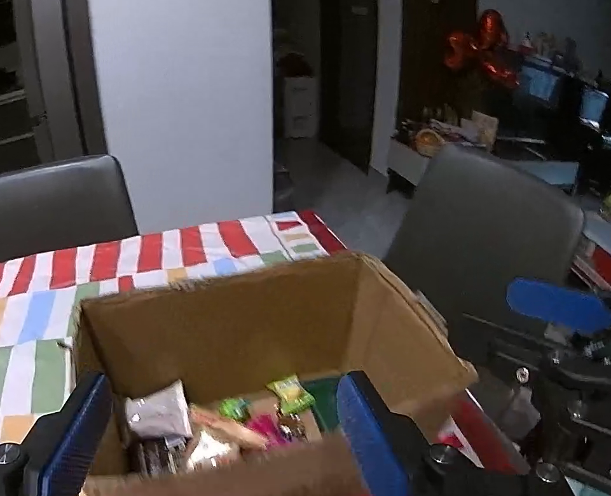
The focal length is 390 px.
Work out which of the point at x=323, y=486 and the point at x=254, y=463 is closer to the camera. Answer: In this photo, of the point at x=323, y=486 and the point at x=254, y=463, the one closer to the camera is the point at x=254, y=463.
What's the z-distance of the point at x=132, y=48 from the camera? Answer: The camera is separated from the point at x=132, y=48 by 104.8 centimetres.
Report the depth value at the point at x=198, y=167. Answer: The depth of the point at x=198, y=167 is 135.9 centimetres.
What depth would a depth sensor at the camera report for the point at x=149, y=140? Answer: The point at x=149, y=140 has a depth from the camera of 122.8 centimetres.
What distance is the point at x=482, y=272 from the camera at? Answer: The distance from the camera to the point at x=482, y=272 is 71.4 centimetres.
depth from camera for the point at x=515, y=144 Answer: The scene depth at the point at x=515, y=144 is 269.8 centimetres.
